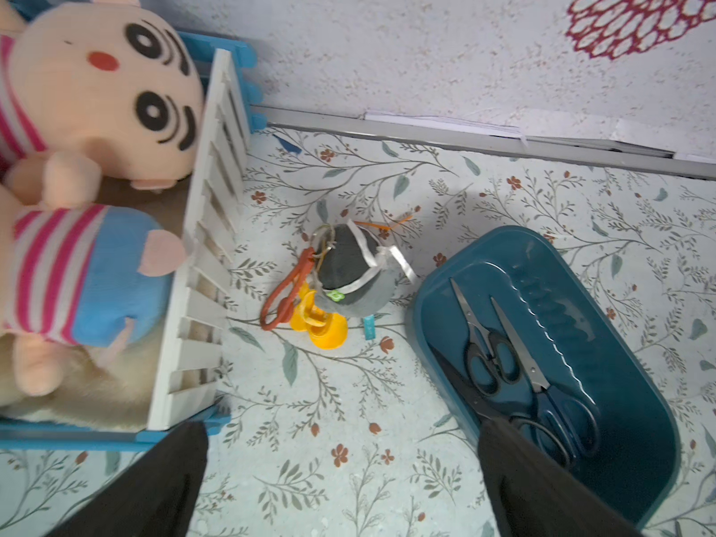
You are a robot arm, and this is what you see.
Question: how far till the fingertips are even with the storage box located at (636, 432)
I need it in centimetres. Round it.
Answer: 12 cm

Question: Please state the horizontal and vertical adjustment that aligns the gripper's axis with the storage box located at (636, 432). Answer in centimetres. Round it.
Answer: 26 cm to the right and 16 cm down

